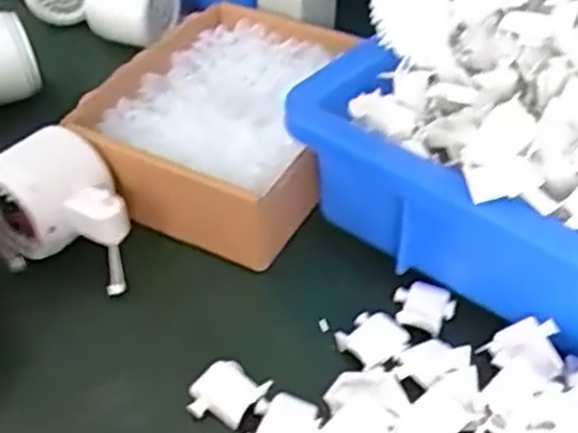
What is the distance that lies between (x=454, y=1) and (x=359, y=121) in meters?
0.084

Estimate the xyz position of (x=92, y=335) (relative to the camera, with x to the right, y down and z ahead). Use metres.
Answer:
(-0.099, 0.060, 0.378)

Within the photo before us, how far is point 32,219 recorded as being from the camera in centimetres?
38.5

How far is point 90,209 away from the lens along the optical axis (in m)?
0.383

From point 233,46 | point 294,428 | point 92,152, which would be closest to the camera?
point 294,428

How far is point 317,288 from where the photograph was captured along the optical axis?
1.302ft

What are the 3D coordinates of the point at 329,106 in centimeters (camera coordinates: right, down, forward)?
(2.0, -5.4, 36.8)

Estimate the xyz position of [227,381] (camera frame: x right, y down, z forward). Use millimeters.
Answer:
(-28, 76, 344)

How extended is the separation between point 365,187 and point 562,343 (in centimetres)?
11.8

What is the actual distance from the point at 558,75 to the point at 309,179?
13.9 centimetres

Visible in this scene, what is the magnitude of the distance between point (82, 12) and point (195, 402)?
0.373 metres

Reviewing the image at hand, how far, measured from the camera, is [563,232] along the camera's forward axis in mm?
320

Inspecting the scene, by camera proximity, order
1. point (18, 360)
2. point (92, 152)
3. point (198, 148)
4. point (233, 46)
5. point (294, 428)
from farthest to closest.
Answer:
point (233, 46)
point (198, 148)
point (92, 152)
point (18, 360)
point (294, 428)

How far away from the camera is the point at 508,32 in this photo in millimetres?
369

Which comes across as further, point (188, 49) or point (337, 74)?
point (188, 49)

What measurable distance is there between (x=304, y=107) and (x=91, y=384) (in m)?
0.169

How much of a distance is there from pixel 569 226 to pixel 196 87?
25.3 cm

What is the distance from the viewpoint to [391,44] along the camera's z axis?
40.5 cm

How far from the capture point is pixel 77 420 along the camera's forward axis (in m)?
0.338

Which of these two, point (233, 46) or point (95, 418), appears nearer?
point (95, 418)

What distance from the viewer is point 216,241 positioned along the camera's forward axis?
40.5 cm

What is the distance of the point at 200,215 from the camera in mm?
398
